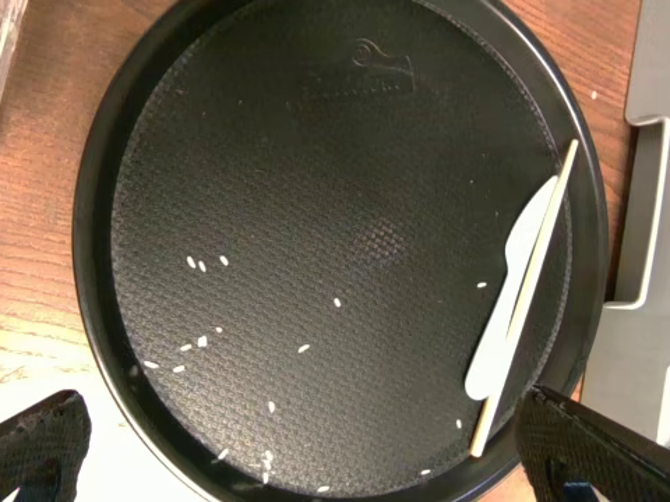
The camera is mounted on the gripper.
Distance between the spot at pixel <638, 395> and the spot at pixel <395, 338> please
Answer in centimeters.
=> 18.7 centimeters
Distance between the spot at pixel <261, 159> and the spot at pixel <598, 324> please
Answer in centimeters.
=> 28.0 centimeters
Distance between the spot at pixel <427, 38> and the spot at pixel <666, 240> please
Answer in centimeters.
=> 22.8 centimeters
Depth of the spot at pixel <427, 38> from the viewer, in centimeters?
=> 31.0 centimeters
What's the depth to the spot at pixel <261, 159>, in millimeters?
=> 263 millimeters
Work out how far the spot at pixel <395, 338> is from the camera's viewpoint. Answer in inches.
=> 11.8 inches
